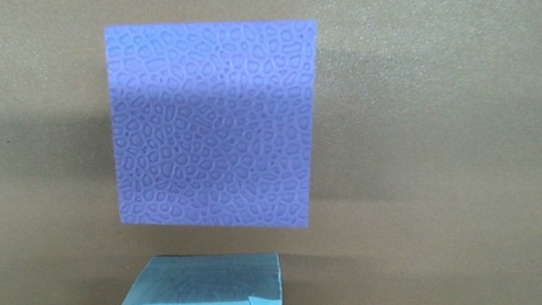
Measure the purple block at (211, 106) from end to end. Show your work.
Real span: about 5.8 cm
Endpoints: (211, 23), (211, 224)
Span in the image = 224 - 23 = 201 px
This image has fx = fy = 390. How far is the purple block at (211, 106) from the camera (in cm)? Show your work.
Depth = focal length * real span / span in the image = 390 * 5.8 / 201 = 11.3 cm
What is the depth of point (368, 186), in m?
0.170
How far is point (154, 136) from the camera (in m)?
0.115
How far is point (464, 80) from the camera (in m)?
0.155
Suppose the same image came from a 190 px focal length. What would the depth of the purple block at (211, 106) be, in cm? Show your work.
Depth = focal length * real span / span in the image = 190 * 5.8 / 201 = 5.5 cm
